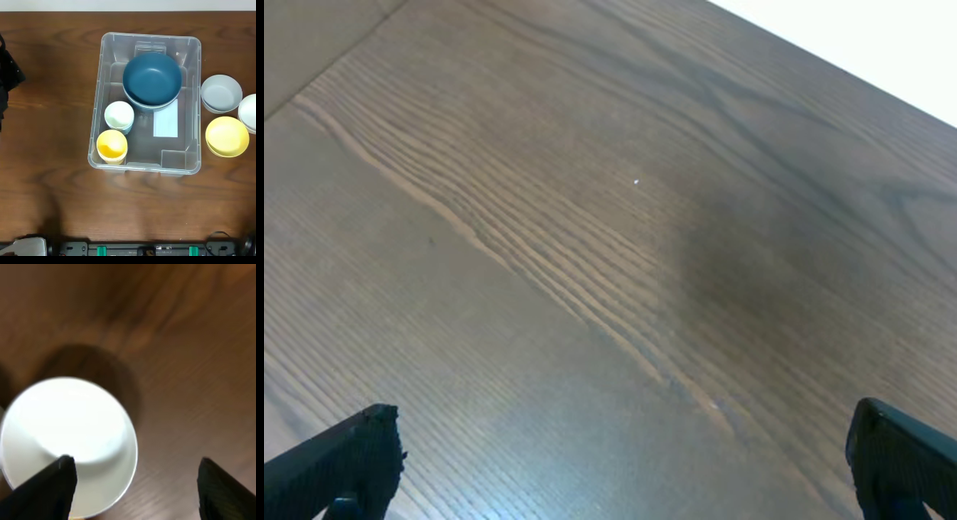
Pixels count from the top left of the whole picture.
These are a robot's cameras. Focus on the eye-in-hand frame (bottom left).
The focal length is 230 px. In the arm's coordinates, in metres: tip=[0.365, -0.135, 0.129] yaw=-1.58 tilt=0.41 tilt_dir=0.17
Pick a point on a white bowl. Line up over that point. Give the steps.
White bowl: pixel (68, 431)
Where the gripper would land: (145, 422)
Error right in the image ~ -0.079 m
Error up in the image ~ -0.012 m
Image right, in the arm's axes = (cos(yaw), sin(yaw)) = (cos(-1.58), sin(-1.58)) = (-0.009, -1.000)
Image up, in the arm's axes = (-sin(yaw), cos(yaw)) = (1.000, -0.009)
Move = error right * image right + error up * image up = -0.079 * (-0.009, -1.000) + (-0.012) * (1.000, -0.009) = (-0.011, 0.079) m
Goal = tip + move = (0.365, -0.135) + (-0.011, 0.079) = (0.354, -0.056) m
Distance to move = sqrt((-0.011)**2 + 0.079**2) = 0.080 m
Lined up already (within 0.02 m)? 0.080 >= 0.02, so no
